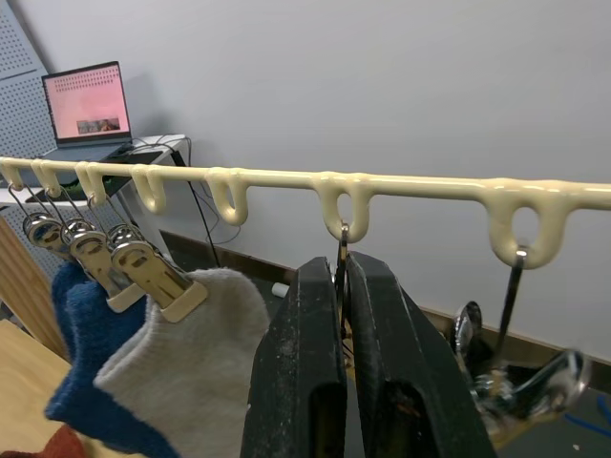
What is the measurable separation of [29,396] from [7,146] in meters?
1.30

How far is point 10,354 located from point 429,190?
51.8 cm

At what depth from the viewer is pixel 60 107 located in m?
1.18

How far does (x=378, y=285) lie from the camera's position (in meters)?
0.08

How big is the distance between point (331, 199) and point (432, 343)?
52 millimetres

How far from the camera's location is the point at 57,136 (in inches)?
47.61

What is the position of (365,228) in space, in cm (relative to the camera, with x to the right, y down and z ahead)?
(1.8, 0.0, 11.3)

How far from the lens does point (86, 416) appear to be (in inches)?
6.94

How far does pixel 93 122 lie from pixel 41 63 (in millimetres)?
488

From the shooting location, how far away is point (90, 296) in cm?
16.8

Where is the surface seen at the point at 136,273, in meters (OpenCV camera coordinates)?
(-0.067, 0.018, 0.147)

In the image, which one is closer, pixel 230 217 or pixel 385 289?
pixel 385 289

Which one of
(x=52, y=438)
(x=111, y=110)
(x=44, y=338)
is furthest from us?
(x=111, y=110)

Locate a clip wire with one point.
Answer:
[342,250]

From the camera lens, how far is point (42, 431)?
1.091 feet

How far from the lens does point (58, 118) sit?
1.19m

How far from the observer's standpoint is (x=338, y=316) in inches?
2.84

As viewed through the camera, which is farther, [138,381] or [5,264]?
[5,264]
